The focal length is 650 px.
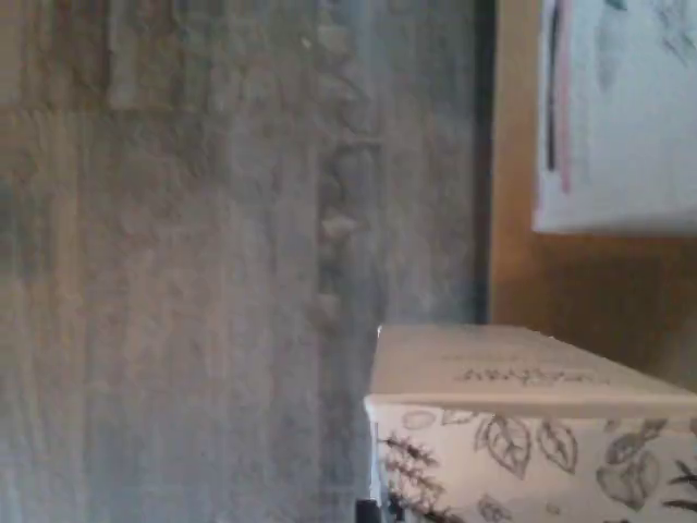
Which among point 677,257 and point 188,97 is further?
point 188,97

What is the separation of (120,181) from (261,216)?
3.43 inches

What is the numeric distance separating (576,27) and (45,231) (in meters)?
0.317

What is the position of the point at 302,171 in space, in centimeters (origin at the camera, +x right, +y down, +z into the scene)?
(-3.4, -6.1, 39.5)

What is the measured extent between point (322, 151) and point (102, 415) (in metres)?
0.209

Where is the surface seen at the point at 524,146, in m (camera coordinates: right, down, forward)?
(0.081, -0.062, 0.321)

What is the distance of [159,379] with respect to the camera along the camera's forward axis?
0.403 m

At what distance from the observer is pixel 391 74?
39.3cm

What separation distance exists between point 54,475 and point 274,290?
0.177m

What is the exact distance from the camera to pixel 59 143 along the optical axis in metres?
0.396

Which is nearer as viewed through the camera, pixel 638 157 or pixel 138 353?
pixel 638 157

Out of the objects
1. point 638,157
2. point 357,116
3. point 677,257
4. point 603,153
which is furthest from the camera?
point 357,116

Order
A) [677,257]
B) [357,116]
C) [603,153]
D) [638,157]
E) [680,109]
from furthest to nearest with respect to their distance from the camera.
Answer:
[357,116] > [677,257] > [603,153] > [638,157] > [680,109]

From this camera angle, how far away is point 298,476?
404 mm

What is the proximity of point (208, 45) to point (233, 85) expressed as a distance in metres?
0.028

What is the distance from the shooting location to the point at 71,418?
40.5 cm

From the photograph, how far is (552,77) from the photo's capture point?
28.3cm

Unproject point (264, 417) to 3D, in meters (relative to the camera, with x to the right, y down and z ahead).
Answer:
(-0.058, 0.088, 0.403)

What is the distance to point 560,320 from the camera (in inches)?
12.79

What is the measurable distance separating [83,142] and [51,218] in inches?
1.96

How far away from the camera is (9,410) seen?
0.405 m

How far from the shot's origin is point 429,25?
0.391 metres

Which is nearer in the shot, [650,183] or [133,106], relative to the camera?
[650,183]
